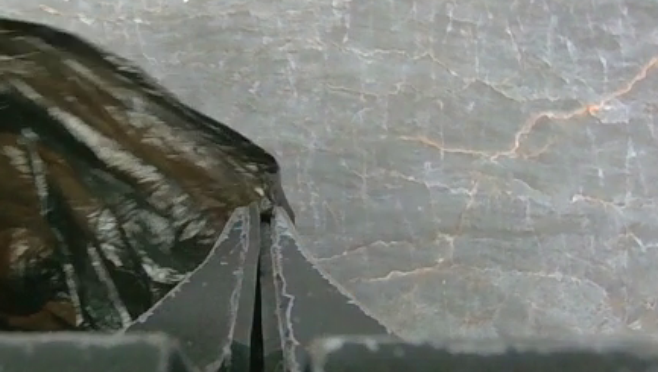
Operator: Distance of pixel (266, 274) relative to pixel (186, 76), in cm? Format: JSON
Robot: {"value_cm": 40.1}
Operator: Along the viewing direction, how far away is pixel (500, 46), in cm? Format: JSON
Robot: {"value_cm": 49.0}
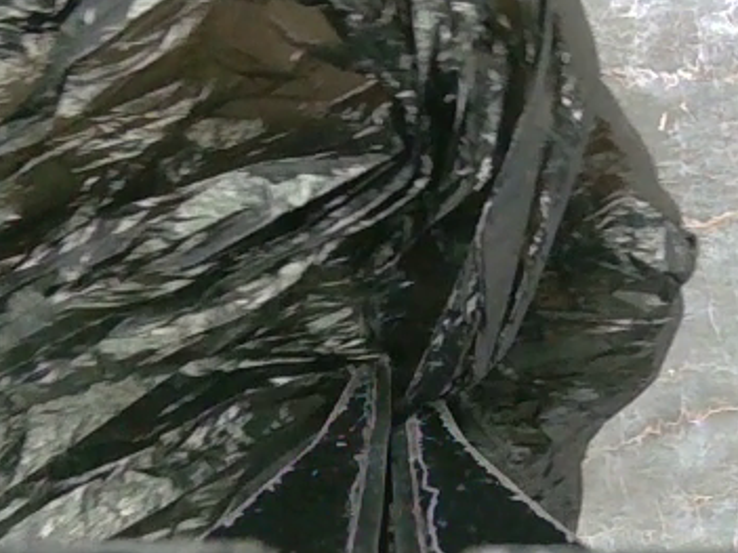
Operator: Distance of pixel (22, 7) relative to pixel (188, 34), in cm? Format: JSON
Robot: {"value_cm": 3.6}
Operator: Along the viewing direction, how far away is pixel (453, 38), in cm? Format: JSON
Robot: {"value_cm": 14.5}
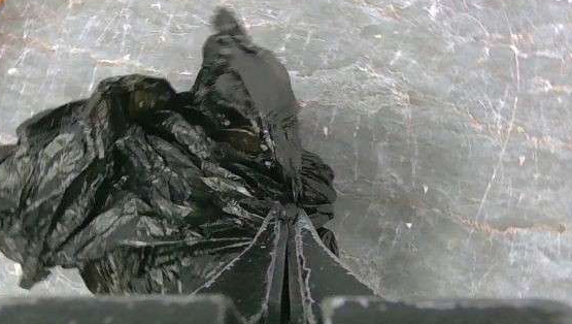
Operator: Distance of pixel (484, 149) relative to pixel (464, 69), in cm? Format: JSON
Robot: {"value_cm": 5.4}
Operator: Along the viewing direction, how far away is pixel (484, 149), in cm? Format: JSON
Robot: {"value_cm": 26.4}
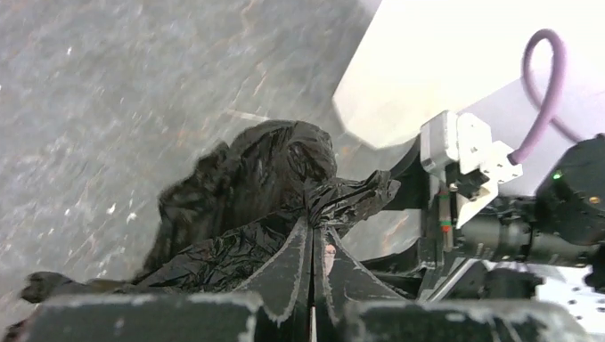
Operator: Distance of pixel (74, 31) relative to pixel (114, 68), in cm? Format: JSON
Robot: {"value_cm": 7.4}
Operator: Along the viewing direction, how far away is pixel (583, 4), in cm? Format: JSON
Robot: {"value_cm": 54.5}
